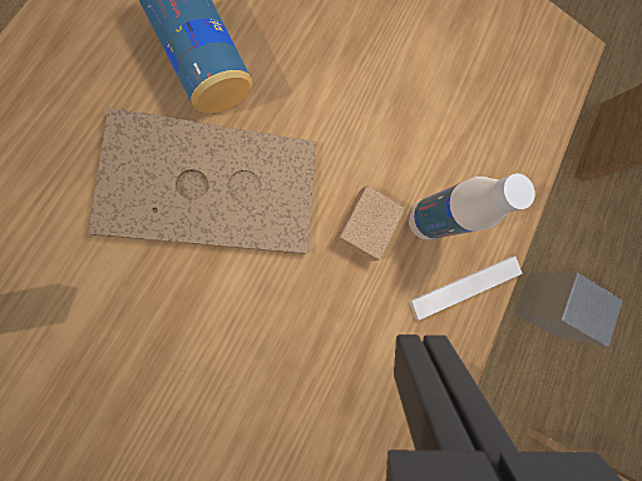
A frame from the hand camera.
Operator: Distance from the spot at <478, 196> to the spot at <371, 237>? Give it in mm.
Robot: About 116 mm
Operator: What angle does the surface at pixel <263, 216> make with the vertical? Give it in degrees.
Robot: About 90 degrees
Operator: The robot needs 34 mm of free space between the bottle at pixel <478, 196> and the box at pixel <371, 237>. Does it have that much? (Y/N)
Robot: N
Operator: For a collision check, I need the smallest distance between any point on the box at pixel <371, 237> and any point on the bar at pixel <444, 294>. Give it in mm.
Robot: About 66 mm
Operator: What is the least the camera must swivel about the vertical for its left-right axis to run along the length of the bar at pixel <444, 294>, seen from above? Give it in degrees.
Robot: About 20 degrees
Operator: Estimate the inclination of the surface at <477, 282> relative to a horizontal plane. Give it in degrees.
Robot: About 1 degree
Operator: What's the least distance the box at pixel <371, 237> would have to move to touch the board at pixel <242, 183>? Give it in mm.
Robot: About 32 mm
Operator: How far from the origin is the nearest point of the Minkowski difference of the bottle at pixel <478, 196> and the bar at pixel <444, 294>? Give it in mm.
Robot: About 58 mm
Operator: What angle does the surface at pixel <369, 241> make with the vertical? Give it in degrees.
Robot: About 90 degrees
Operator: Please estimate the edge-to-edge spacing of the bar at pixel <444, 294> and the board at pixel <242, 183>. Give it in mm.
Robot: About 137 mm
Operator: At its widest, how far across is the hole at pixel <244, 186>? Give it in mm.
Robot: About 36 mm
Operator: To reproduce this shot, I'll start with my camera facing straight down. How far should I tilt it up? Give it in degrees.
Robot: About 14 degrees
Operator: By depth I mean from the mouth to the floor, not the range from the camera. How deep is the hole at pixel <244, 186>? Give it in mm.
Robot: About 3 mm
